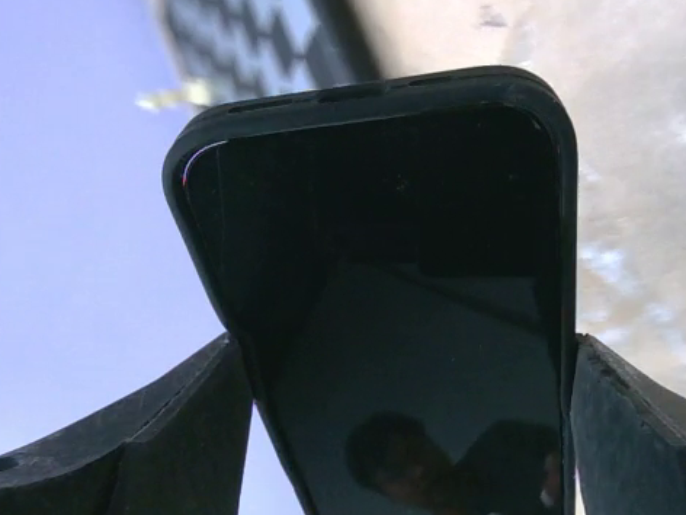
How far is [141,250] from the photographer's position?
2.577ft

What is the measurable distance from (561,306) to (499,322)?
13 millimetres

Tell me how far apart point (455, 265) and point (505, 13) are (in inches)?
6.29

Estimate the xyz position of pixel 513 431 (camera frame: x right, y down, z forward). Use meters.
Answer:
(0.040, 0.040, 0.142)

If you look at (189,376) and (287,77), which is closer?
(189,376)

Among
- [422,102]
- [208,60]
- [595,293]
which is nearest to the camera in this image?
[422,102]

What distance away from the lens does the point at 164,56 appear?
825 millimetres

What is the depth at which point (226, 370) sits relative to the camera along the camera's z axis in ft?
0.41

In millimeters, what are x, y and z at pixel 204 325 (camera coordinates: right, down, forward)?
(-167, 83, 797)

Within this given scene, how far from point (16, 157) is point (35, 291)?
0.15 m

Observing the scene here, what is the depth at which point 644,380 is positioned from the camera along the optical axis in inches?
4.16

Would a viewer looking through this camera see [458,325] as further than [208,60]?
No

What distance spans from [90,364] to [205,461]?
0.70 metres

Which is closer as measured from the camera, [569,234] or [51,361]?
[569,234]

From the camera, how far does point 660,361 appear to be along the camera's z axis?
0.23m

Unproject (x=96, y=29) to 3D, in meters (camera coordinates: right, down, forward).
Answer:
(-0.294, -0.273, 0.803)

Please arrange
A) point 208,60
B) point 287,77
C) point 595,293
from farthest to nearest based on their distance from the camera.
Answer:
point 208,60
point 287,77
point 595,293

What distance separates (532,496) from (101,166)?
730 millimetres

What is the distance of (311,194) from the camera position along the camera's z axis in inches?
4.53

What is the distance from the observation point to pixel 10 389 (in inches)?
28.52

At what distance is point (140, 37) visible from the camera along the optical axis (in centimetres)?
81.9

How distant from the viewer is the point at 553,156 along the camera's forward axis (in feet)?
0.34

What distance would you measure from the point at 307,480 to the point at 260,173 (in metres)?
0.08
